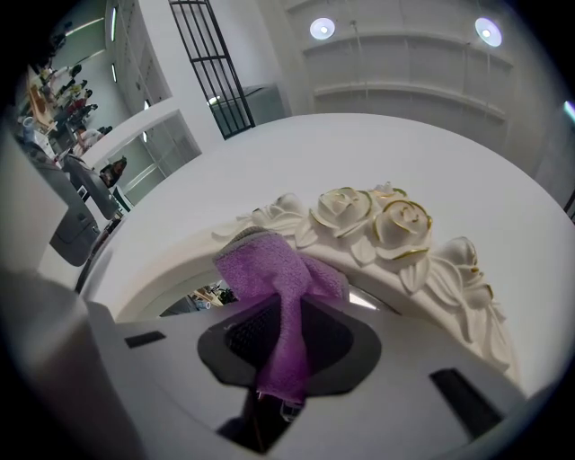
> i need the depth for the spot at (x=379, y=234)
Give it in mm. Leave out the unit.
89
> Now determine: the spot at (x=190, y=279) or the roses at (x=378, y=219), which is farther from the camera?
spot at (x=190, y=279)
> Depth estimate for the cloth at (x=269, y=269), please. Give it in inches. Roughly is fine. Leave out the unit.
4
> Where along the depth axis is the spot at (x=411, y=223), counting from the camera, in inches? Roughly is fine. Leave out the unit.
3
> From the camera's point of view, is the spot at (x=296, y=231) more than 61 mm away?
Yes.
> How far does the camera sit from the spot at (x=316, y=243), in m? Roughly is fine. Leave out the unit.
0.11
